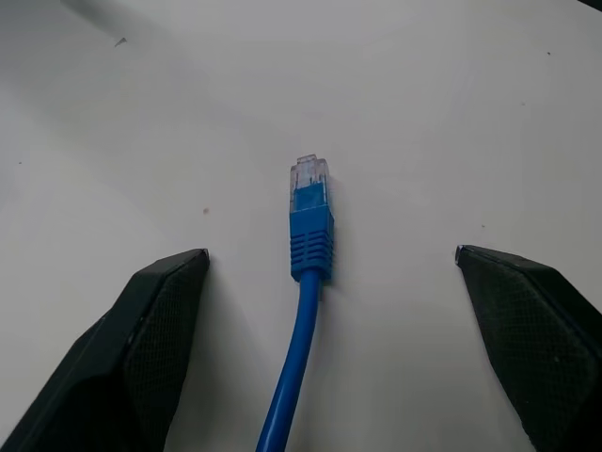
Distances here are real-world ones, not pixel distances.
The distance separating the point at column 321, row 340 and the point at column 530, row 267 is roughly 2.0 in.
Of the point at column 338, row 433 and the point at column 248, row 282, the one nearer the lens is the point at column 338, row 433.
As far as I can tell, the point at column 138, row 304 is 2.6 in from the camera.
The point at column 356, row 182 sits 4.9 in from the camera.
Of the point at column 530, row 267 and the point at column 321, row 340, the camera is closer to the point at column 530, row 267.
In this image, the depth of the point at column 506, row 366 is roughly 3.1 in.
